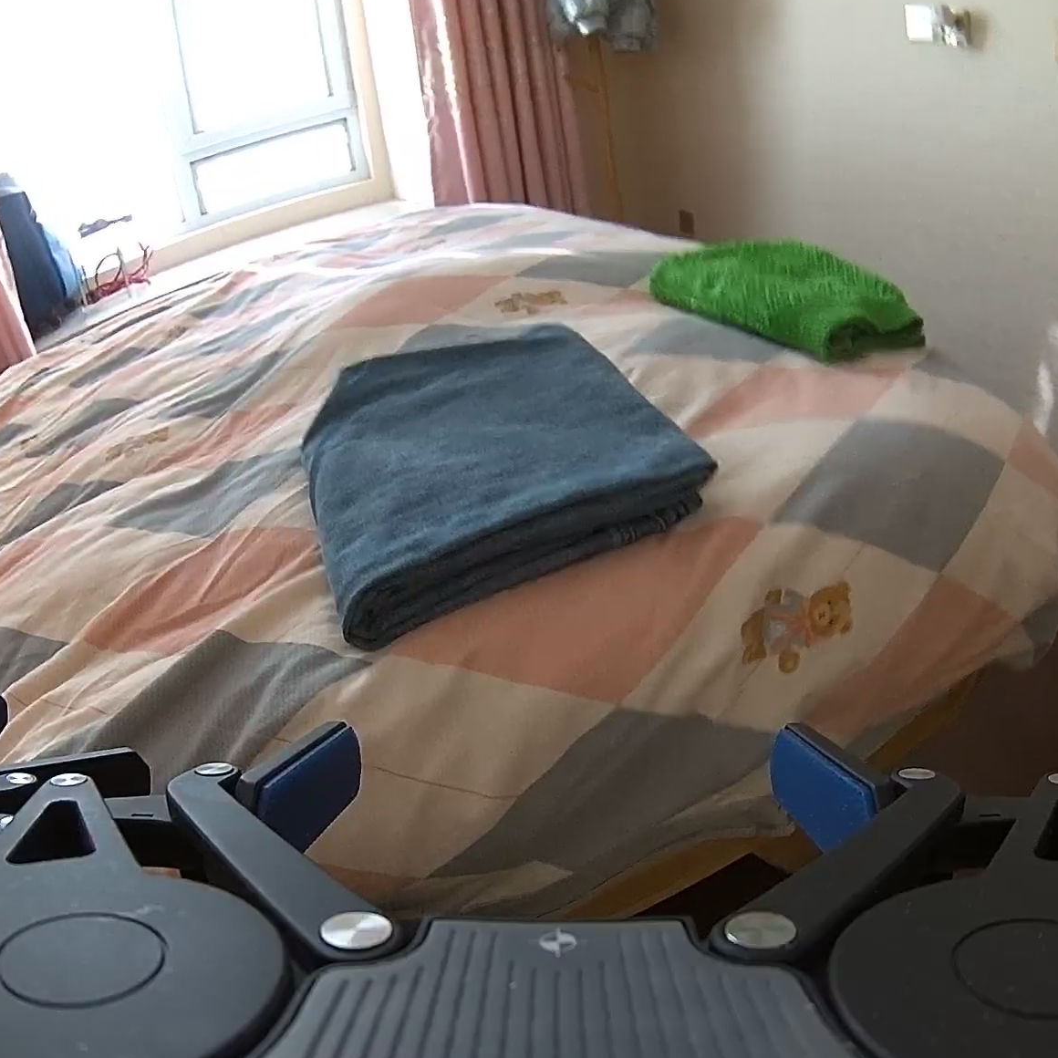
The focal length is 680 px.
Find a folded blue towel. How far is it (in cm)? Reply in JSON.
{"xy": [494, 471], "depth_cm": 40.8}
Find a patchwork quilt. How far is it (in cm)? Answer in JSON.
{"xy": [111, 525], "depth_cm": 48.2}
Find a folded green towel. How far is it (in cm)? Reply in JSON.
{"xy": [786, 306], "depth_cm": 59.0}
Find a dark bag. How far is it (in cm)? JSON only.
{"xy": [33, 252], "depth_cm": 160.9}
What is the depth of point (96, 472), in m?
0.612
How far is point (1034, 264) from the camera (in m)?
1.054
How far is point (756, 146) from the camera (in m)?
1.643
